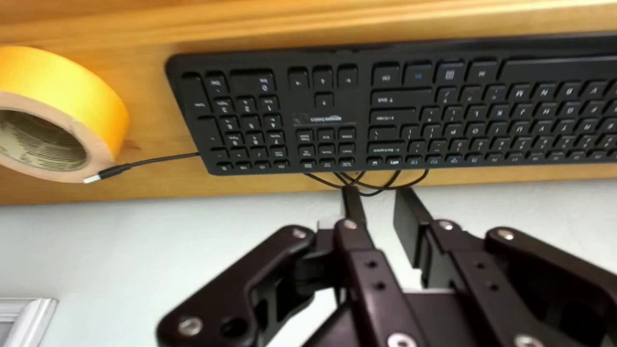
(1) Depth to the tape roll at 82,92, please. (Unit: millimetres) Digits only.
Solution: 284
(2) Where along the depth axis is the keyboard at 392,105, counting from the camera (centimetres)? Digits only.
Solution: 29.2
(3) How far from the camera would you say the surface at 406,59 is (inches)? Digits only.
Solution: 10.4
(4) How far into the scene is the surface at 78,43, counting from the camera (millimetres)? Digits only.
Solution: 275
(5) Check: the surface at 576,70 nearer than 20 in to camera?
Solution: Yep
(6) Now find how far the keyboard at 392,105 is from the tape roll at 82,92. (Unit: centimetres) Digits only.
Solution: 25.1
